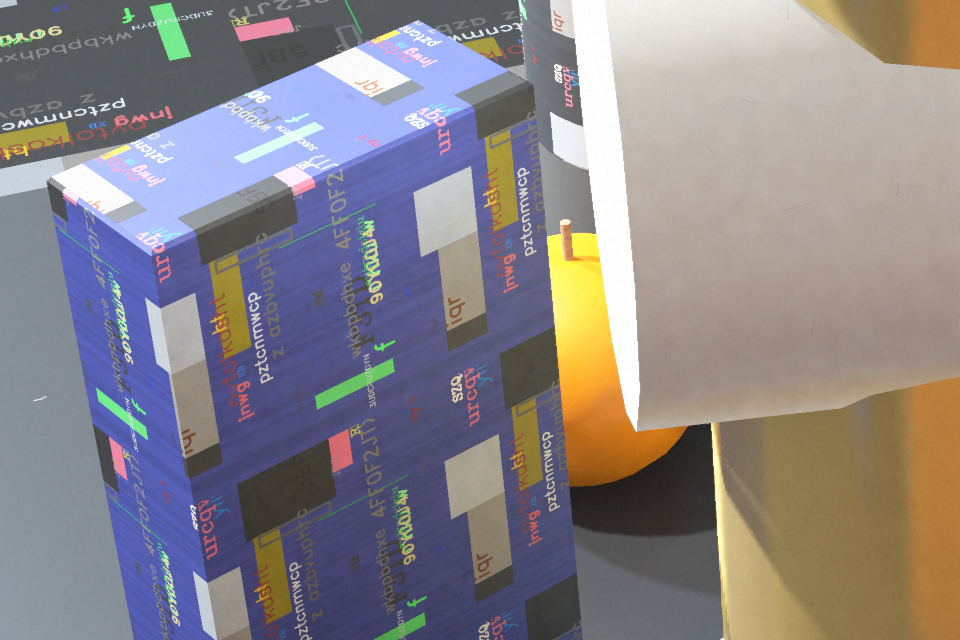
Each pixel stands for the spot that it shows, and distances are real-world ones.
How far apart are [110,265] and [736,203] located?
0.139 m

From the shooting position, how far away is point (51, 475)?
2.569 ft

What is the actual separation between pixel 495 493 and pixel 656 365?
139mm

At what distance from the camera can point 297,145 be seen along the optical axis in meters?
0.573

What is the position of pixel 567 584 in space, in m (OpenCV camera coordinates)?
(0.018, 0.055, 0.649)

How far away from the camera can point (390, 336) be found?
0.589 metres

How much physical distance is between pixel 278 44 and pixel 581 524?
2094mm

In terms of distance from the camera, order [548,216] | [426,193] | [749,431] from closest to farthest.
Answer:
1. [749,431]
2. [426,193]
3. [548,216]

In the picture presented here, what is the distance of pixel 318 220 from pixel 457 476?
0.074 meters

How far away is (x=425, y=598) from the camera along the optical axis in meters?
0.625

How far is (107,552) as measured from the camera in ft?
2.474

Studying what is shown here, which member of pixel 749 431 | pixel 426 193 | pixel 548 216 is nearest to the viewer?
pixel 749 431

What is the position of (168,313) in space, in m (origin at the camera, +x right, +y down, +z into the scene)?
(-0.056, -0.001, 0.554)

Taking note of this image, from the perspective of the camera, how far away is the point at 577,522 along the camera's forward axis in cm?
74.8

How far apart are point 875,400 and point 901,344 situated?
0.85 inches

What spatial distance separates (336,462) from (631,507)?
170mm

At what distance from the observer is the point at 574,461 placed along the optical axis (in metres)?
0.734

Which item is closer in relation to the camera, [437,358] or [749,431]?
[749,431]

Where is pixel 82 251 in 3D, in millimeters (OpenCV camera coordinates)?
(-73, -13, 571)

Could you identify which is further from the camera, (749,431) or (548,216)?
(548,216)

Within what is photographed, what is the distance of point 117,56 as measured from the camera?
281.7cm

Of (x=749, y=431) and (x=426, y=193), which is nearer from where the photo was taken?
(x=749, y=431)

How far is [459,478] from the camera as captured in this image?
2.023ft
